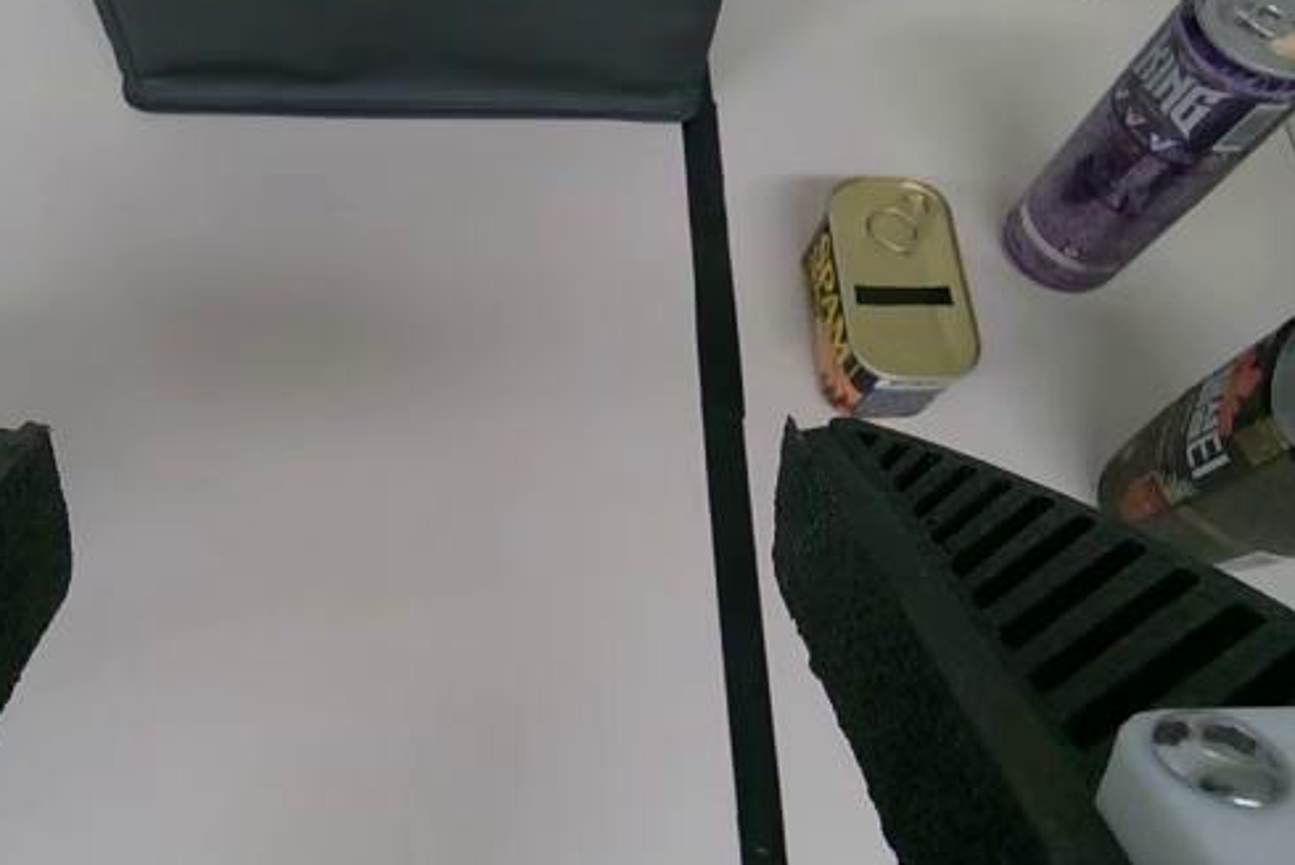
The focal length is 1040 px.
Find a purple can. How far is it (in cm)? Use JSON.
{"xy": [1243, 54], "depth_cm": 37.1}
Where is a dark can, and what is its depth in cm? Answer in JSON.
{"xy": [1230, 477], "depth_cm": 37.1}
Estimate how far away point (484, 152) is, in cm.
52.9
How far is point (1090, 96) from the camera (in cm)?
55.5
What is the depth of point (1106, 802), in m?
0.064
